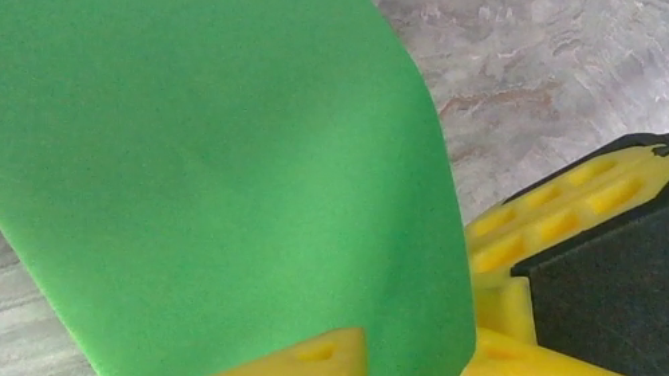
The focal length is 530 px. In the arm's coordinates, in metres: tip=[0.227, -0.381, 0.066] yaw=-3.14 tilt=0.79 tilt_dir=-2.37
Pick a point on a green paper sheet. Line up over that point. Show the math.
Green paper sheet: pixel (205, 149)
Spot straight below the gripper: (306, 312)
Gap right in the image ≈ -0.024 m
Gap up in the image ≈ 0.038 m
Image right, in the arm's axes = (cos(yaw), sin(yaw)) = (cos(-3.14), sin(-3.14)) = (-1.000, -0.002)
Image up, in the arm's axes = (-sin(yaw), cos(yaw)) = (0.002, -1.000)
Move = gap right × image right + gap up × image up = -0.024 × (-1.000, -0.002) + 0.038 × (0.002, -1.000) = (0.024, -0.038) m
Goal = tip + move = (0.227, -0.381) + (0.024, -0.038) = (0.251, -0.419) m
Length of the move = √(0.024² + (-0.038)²) = 0.045 m
Already lined up (within 0.02 m)? 0.045 ≥ 0.02, so no
